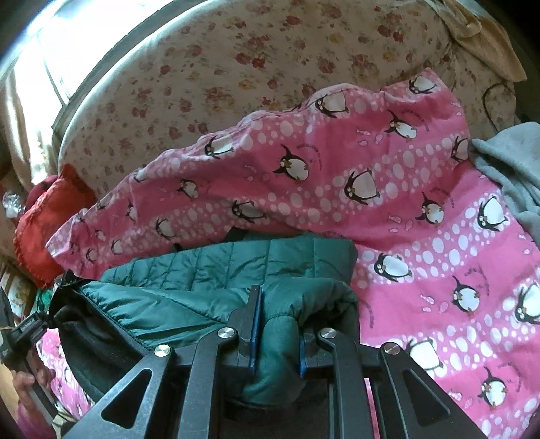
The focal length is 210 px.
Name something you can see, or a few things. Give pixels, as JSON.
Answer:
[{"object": "grey cloth", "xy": [510, 172]}]

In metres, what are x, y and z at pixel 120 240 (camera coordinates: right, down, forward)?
(-0.386, 0.004, 0.427)

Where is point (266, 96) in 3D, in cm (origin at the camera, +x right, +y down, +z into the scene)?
(-0.9, -23.4, 28.5)

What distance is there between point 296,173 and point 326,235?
0.105 m

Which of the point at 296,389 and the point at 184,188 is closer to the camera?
the point at 296,389

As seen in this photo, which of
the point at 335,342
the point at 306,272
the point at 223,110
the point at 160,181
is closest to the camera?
the point at 335,342

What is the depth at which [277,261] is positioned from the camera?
9.34 inches

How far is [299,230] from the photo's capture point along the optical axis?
0.328m

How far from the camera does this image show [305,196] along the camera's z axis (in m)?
0.307

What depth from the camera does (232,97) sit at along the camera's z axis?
28.5 centimetres

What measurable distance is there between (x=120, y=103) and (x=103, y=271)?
1.568ft

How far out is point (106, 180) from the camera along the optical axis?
0.412m

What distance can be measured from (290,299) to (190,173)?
0.290m

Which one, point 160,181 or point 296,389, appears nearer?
point 296,389

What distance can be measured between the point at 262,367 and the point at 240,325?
21mm

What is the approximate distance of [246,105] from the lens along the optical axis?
29.1 centimetres

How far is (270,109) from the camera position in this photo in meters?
0.294

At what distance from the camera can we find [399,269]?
9.69 inches
